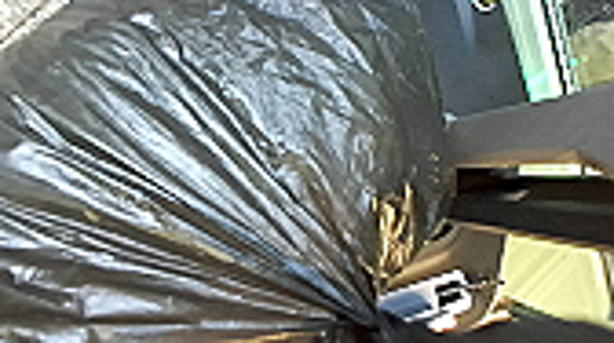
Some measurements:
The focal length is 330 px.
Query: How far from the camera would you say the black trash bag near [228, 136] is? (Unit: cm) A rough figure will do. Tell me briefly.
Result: Approximately 13 centimetres.
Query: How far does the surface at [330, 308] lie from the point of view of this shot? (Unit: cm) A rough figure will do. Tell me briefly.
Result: Depth: 12 centimetres.
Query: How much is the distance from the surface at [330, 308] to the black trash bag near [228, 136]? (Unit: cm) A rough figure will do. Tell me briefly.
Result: About 8 centimetres apart.
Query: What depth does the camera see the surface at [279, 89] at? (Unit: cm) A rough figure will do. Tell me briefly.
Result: Depth: 14 centimetres.
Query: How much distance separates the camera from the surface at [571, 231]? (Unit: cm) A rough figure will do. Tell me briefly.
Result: About 17 centimetres from the camera.
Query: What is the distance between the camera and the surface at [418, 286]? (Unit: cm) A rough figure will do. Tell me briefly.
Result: Roughly 46 centimetres from the viewpoint.
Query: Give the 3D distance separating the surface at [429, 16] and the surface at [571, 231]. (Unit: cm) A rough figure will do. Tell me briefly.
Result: My estimate is 45 centimetres.
